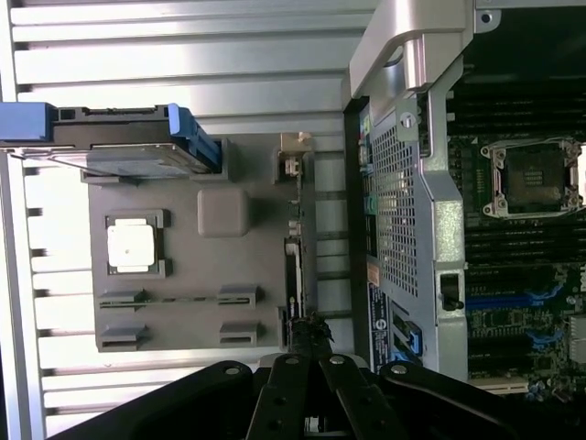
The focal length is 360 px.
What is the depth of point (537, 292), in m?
0.35
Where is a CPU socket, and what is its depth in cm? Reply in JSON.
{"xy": [536, 176], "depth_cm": 34.2}
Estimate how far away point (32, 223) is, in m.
0.35
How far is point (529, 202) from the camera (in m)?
0.34
